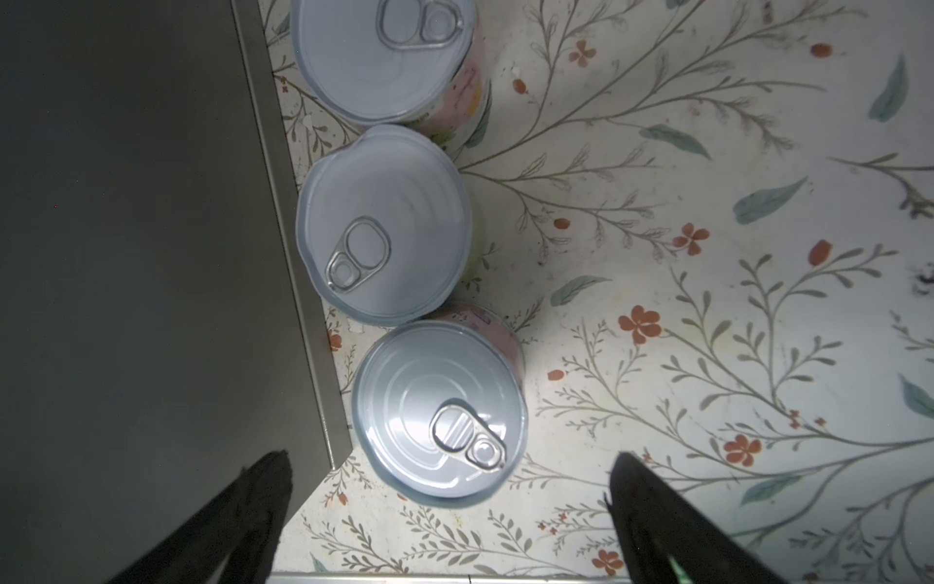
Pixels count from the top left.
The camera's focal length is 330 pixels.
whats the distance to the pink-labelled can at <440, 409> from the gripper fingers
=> 3.7 centimetres
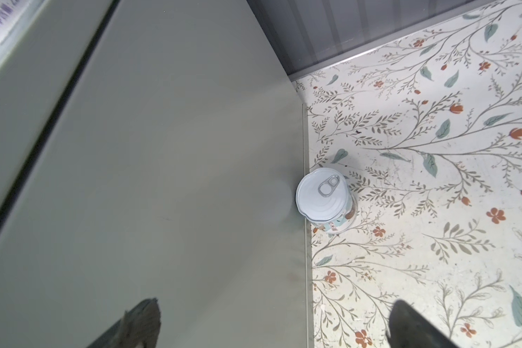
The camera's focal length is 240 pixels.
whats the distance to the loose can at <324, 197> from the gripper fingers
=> 23.9 centimetres
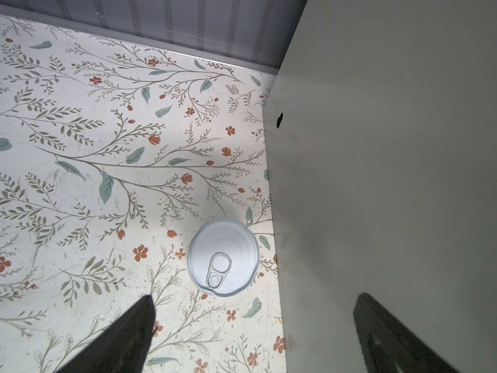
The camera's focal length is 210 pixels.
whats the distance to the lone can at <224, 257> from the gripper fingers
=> 12.9 centimetres
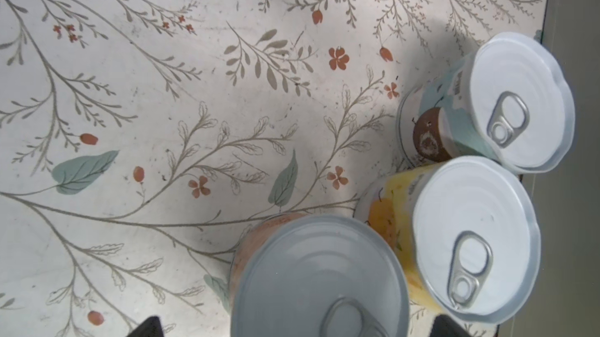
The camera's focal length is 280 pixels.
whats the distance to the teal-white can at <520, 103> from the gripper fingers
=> 16.4 centimetres
